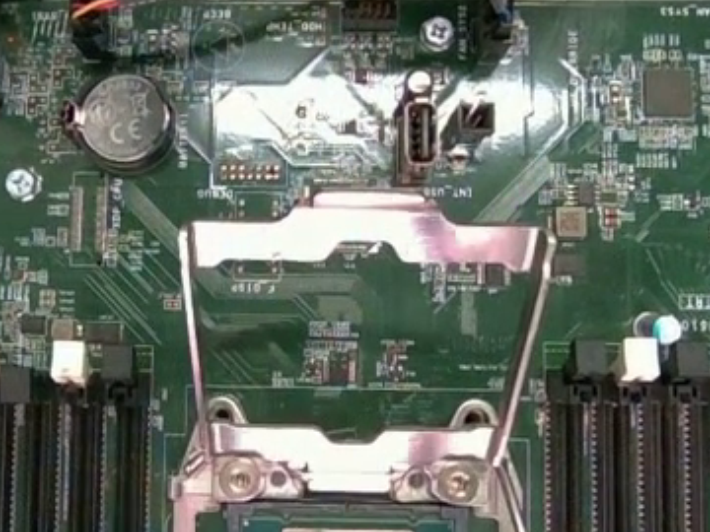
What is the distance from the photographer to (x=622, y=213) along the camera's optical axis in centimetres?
18.0

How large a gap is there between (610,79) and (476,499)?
3.88 inches

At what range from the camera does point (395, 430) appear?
16.9 cm

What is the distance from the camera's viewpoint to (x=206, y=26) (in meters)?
0.179

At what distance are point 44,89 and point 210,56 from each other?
39 mm

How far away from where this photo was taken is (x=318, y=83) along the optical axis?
0.587 ft

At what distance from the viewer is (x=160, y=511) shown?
0.166 meters

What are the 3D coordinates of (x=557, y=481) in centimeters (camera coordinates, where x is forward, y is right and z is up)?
(17.1, 4.3, -4.6)

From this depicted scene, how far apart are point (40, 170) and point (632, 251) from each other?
0.442 ft

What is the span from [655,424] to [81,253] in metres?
0.130

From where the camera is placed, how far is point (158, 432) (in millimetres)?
168

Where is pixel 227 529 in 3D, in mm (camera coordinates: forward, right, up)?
(164, -27, -56)

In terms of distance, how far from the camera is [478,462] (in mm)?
169

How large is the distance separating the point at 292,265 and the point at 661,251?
0.269ft

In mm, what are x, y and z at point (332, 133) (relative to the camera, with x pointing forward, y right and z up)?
(178, -5, 30)

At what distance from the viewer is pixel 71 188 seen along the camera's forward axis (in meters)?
0.173

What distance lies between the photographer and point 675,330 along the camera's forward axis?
175mm

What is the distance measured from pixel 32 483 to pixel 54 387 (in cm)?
2.2
